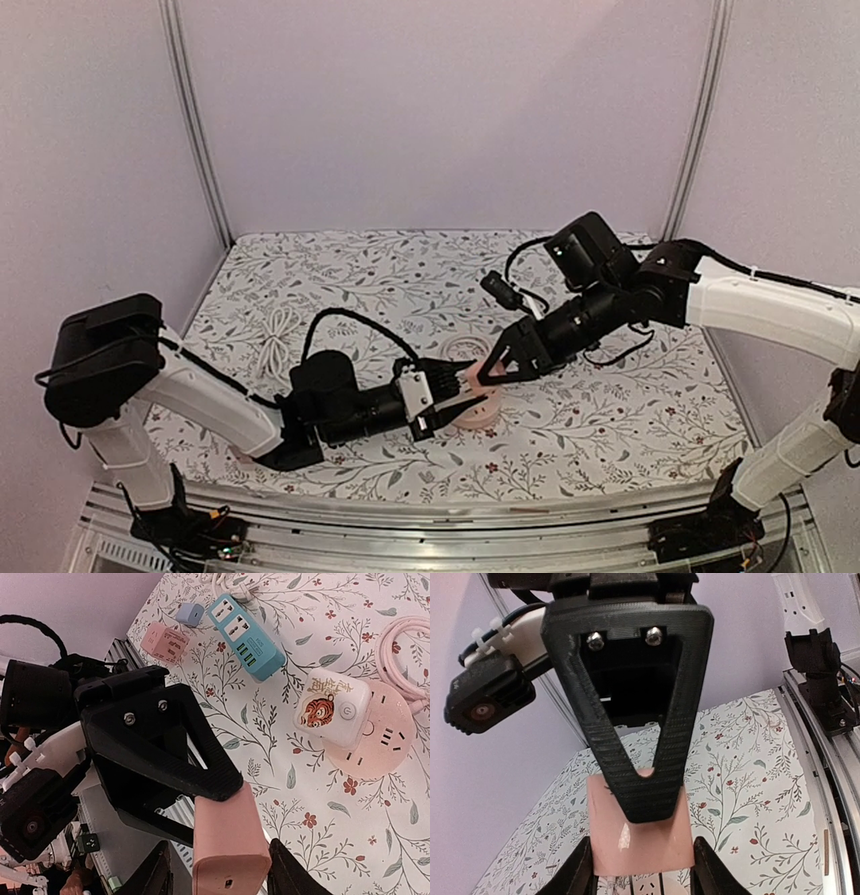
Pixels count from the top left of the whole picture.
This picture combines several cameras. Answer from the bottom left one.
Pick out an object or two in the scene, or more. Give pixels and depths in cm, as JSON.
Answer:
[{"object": "round pink socket disc", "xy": [383, 747], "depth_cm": 18.0}]

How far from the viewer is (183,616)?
38.4 cm

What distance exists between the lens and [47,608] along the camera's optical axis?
0.42 metres

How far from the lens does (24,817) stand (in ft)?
0.27

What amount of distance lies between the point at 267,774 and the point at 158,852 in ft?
0.74

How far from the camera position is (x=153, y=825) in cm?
12.6

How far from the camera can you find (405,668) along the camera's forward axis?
0.615 ft

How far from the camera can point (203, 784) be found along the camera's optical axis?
0.09 meters

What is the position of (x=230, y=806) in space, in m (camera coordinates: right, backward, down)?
(0.006, -0.085, 0.028)

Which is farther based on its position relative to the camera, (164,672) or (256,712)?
(256,712)

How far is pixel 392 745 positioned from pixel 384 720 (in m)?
0.03

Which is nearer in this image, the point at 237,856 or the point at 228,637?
the point at 237,856

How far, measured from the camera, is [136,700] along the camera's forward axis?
4.70 inches

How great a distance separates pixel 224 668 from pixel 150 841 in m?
0.36

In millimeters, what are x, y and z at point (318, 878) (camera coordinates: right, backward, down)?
(126, -223, 180)

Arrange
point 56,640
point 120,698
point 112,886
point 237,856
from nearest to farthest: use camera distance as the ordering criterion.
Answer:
point 237,856 → point 120,698 → point 112,886 → point 56,640

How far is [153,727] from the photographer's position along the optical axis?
12.4 centimetres

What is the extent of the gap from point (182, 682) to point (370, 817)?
35.7 cm
